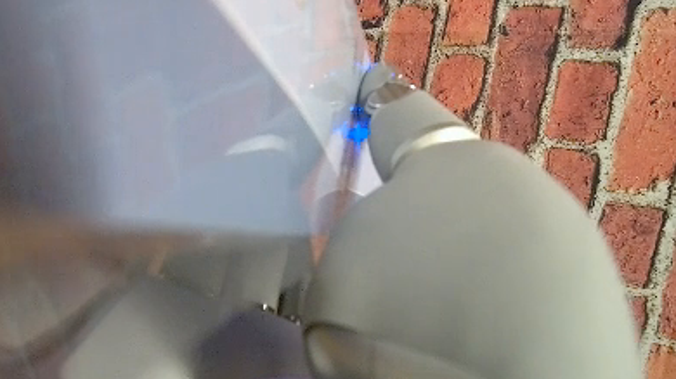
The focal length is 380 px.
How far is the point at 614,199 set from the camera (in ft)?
1.589

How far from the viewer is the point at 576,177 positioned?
1.617ft

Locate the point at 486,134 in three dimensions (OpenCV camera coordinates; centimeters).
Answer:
(17.9, -6.2, 52.0)

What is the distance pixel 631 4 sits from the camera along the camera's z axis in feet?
1.616

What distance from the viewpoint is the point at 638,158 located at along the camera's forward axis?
481 millimetres

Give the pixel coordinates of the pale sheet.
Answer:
(153, 59)

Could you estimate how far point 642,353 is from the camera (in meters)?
0.469

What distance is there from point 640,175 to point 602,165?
36 millimetres

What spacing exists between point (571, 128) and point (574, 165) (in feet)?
0.130

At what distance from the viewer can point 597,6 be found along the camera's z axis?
49.9cm

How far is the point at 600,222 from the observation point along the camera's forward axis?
0.487m

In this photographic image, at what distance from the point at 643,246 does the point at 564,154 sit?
0.121m

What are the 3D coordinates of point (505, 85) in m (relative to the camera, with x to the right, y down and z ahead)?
(0.200, -0.117, 0.520)

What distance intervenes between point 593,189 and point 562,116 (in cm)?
8.5

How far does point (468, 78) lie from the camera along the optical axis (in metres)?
0.531
